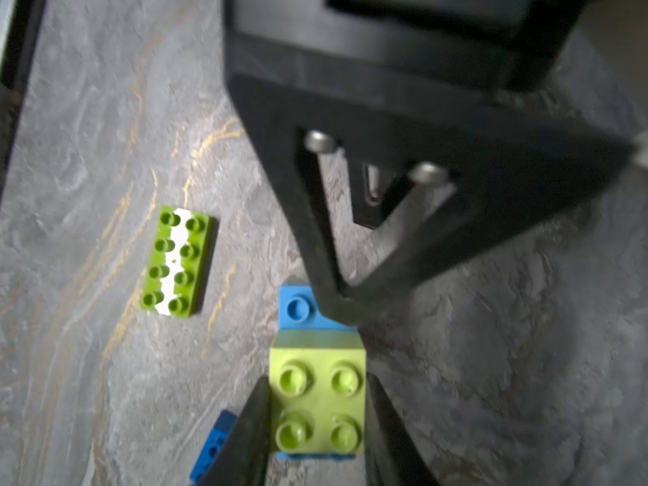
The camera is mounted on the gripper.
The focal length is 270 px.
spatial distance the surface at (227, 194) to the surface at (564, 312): 0.233 metres
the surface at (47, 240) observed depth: 0.172 metres
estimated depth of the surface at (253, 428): 0.071 metres
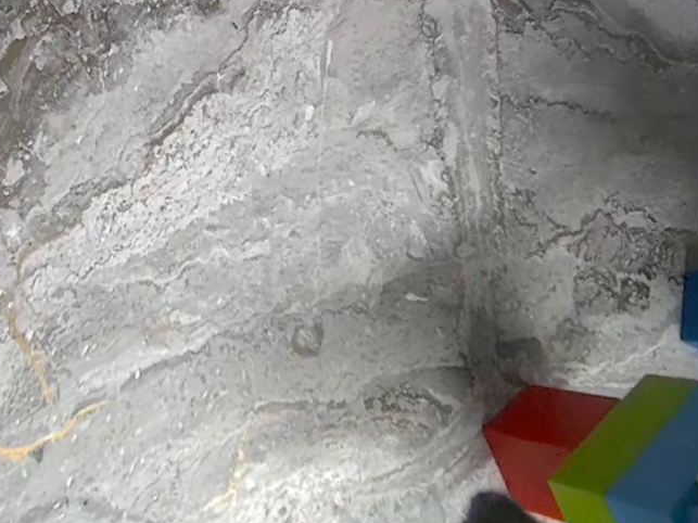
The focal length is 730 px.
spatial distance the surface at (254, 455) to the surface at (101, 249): 0.085 metres
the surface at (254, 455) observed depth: 0.262 metres
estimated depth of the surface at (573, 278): 0.369 metres
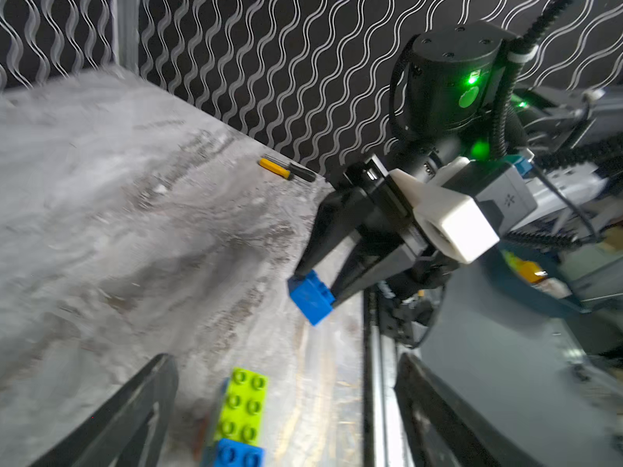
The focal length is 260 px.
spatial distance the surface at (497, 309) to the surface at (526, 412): 0.213 metres
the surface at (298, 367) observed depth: 0.357 metres
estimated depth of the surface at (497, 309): 0.661 metres
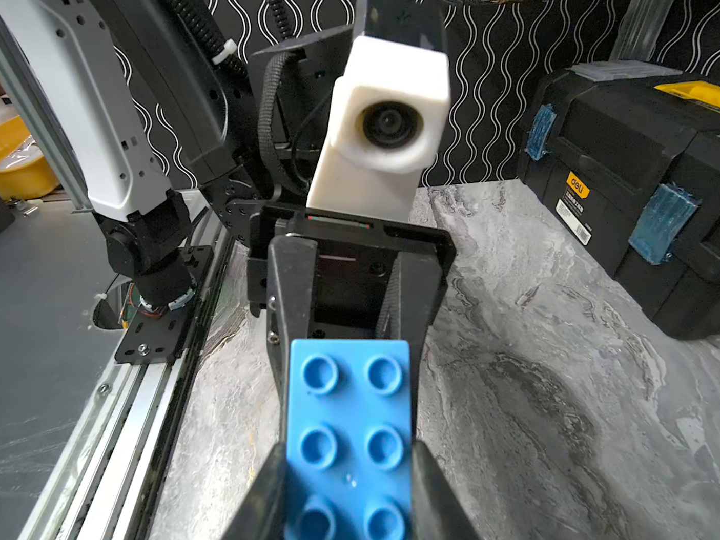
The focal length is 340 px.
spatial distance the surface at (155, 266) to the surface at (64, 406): 0.163 metres
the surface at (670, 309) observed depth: 0.396 metres
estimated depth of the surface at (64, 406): 0.361 metres
